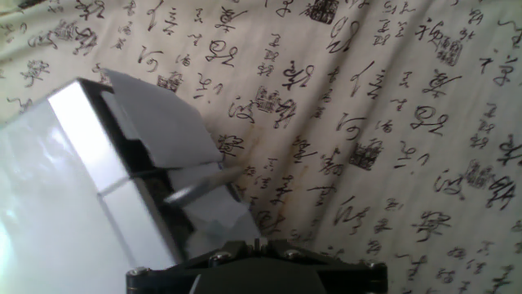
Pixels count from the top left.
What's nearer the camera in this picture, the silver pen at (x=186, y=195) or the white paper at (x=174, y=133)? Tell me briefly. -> The silver pen is nearer the lens.
